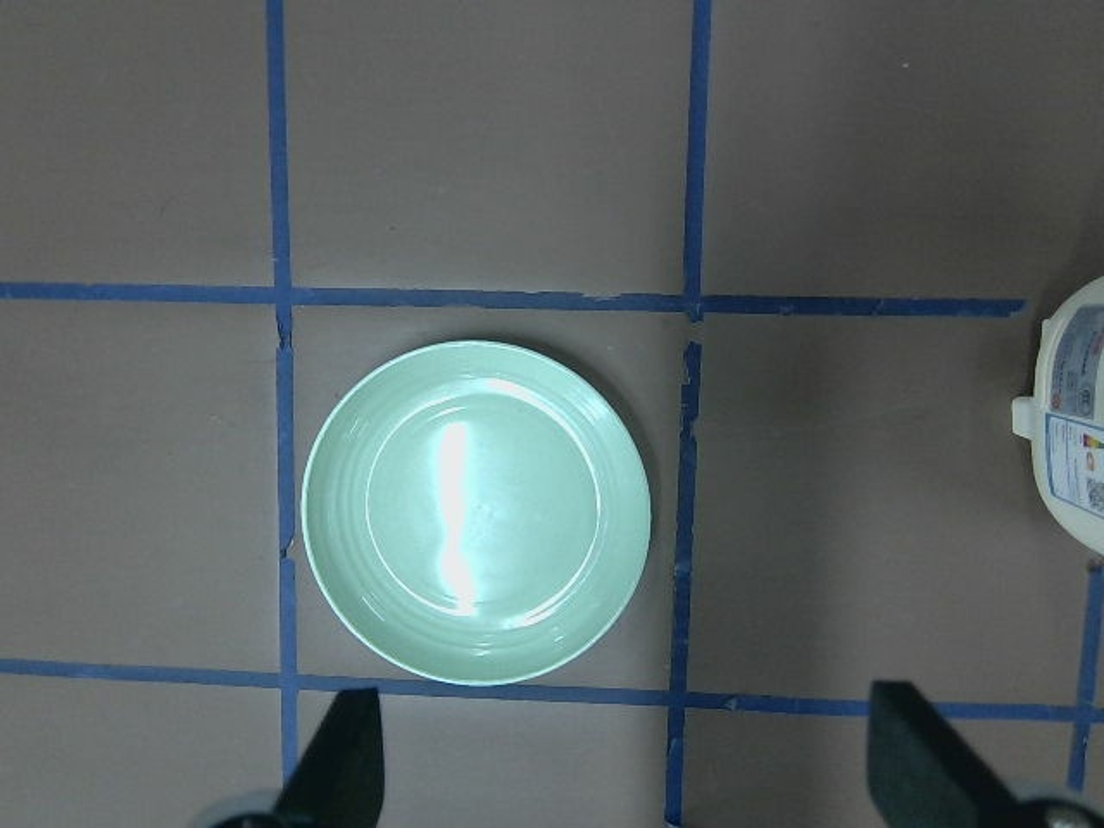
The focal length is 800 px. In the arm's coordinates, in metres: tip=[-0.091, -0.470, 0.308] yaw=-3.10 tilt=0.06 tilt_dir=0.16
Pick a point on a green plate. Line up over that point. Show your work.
Green plate: pixel (475, 513)
Going straight down, the gripper lands at: (609, 456)
Offset right in the picture ≈ -0.080 m
Offset up in the picture ≈ -0.035 m
Picture right, in the arm's axes = (cos(yaw), sin(yaw)) = (cos(-3.10), sin(-3.10)) = (-0.999, -0.042)
Picture up, in the arm's axes = (-sin(yaw), cos(yaw)) = (0.042, -0.999)
Move = offset right × picture right + offset up × picture up = -0.080 × (-0.999, -0.042) + (-0.035) × (0.042, -0.999) = (0.078, 0.038) m
New position = tip + move = (-0.091, -0.470) + (0.078, 0.038) = (-0.013, -0.432) m
Distance to move = √(0.078² + 0.038²) = 0.087 m
Lined up already (within 0.02 m)? 0.087 ≥ 0.02, so no
